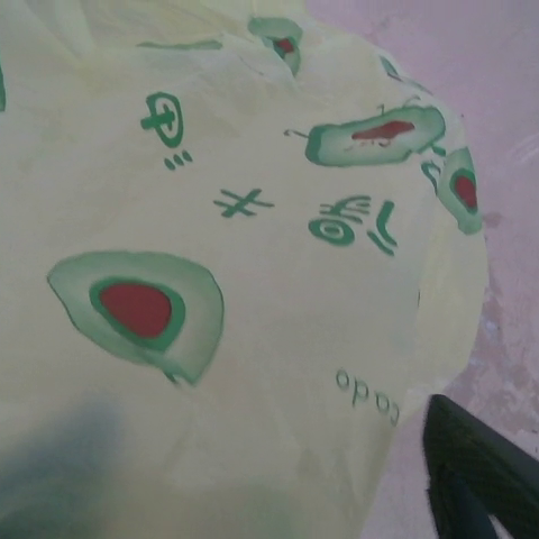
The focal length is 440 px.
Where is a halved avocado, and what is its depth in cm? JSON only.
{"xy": [149, 308], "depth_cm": 23.7}
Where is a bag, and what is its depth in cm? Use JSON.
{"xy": [199, 270], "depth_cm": 24.9}
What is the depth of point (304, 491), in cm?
23.0
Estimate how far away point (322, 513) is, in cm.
23.2
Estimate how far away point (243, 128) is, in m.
0.281
